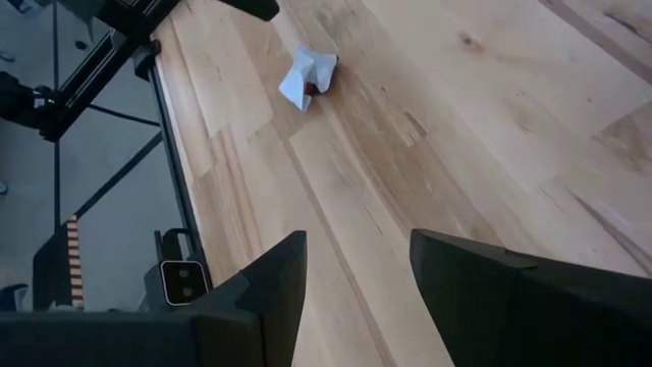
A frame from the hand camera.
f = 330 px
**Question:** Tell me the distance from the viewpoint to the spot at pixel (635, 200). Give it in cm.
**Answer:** About 18.4cm.

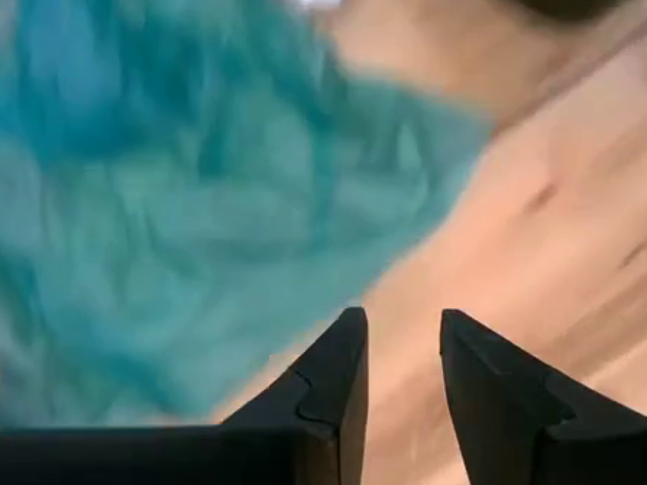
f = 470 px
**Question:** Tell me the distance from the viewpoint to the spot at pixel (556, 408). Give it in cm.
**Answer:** About 5.9cm.

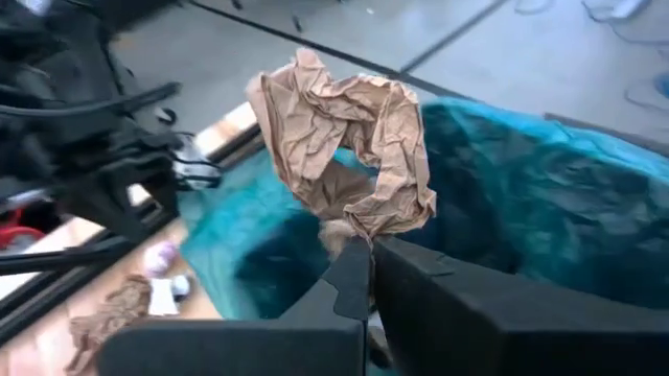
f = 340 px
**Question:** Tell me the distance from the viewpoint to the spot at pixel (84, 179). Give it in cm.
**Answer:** About 31.9cm.

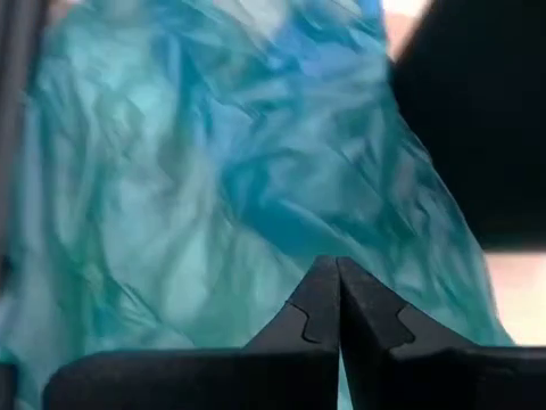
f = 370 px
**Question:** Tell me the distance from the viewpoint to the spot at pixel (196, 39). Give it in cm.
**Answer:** About 22.8cm.

